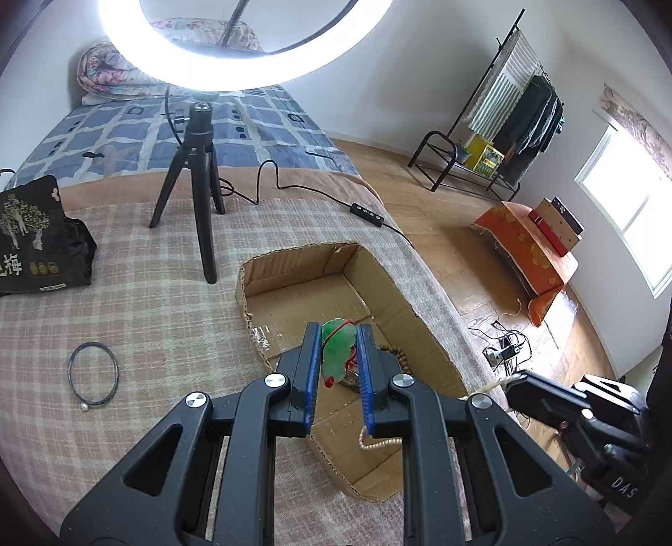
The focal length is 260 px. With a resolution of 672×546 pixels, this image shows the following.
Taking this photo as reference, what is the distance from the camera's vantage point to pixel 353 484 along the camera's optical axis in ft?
0.62

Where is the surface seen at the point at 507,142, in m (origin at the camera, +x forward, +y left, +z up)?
(1.722, -1.500, 1.079)

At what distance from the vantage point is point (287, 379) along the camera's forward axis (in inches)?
3.12

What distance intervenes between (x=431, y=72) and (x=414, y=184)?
0.91 metres

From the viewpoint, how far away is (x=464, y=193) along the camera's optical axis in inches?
80.57

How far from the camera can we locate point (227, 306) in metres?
0.28

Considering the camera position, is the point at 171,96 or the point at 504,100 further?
the point at 504,100

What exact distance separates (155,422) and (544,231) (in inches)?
80.06

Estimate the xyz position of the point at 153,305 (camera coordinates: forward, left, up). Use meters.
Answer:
(0.235, 0.206, -0.046)

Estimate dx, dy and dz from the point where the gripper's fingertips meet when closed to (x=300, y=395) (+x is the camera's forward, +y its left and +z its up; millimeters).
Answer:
(-56, 11, -7)

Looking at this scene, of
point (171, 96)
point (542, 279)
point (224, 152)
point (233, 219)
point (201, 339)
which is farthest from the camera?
point (542, 279)

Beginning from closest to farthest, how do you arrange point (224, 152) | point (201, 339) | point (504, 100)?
point (201, 339), point (224, 152), point (504, 100)

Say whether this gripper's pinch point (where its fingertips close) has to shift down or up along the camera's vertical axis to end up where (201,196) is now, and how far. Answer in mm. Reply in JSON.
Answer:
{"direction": "up", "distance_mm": 108}

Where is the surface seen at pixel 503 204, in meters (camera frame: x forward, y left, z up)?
(1.338, -1.035, 0.377)

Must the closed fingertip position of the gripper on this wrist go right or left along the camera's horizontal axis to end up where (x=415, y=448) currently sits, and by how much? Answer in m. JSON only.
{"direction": "right", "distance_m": 0.020}

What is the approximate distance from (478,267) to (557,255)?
66.0 cm

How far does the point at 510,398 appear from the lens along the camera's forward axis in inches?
3.80

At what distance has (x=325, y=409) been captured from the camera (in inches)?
9.27

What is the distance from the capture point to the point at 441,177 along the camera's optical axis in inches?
64.74

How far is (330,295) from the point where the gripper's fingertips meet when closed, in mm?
203

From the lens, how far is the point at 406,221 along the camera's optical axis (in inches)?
49.65

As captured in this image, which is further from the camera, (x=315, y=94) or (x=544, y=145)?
(x=544, y=145)

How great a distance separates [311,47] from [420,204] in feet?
4.63

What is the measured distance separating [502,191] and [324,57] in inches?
128.59

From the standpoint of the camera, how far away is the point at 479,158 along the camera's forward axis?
173.4cm

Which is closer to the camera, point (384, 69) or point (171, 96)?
point (171, 96)
